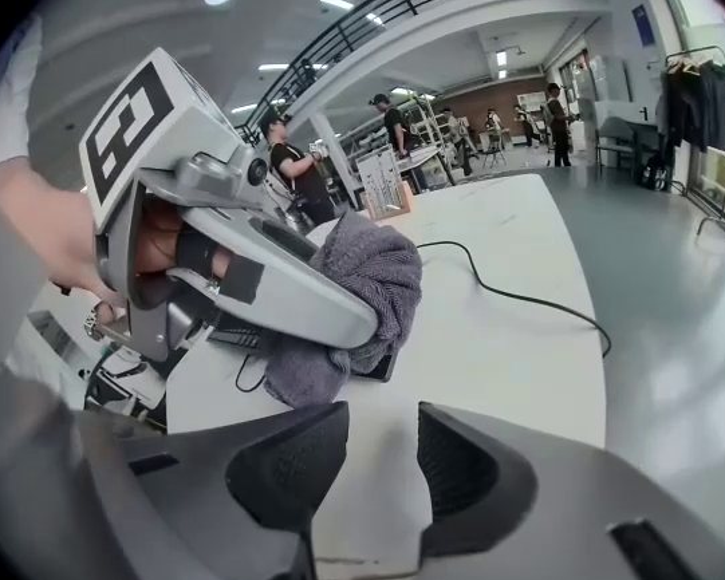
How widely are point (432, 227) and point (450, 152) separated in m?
4.388

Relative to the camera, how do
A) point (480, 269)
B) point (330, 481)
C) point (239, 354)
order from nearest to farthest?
point (330, 481)
point (480, 269)
point (239, 354)

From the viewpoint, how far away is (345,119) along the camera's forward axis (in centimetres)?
370.3

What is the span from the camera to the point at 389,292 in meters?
0.119

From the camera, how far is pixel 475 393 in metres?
0.100

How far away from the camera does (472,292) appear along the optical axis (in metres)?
0.161

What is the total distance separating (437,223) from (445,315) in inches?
8.04

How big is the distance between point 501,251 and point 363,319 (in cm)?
17.2

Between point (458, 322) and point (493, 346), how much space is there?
0.113ft

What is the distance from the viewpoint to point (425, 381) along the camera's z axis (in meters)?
0.123

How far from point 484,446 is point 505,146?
237.18 inches

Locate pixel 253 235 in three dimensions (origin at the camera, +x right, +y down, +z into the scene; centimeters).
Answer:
(-5.8, -3.0, 10.1)

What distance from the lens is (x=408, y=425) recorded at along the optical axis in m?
0.105

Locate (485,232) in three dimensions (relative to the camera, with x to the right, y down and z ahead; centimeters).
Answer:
(15.3, -7.5, 22.3)

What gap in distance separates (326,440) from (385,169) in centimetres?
45.6

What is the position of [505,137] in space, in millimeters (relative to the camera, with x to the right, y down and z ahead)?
(3282, -3717, 3496)

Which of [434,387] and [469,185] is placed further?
[469,185]

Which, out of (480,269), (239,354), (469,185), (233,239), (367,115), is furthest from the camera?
(367,115)

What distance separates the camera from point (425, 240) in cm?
27.6

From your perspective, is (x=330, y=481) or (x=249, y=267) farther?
(x=249, y=267)

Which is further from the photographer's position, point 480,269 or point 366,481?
point 480,269

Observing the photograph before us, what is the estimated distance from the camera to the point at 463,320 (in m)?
0.145

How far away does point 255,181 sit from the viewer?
129 mm
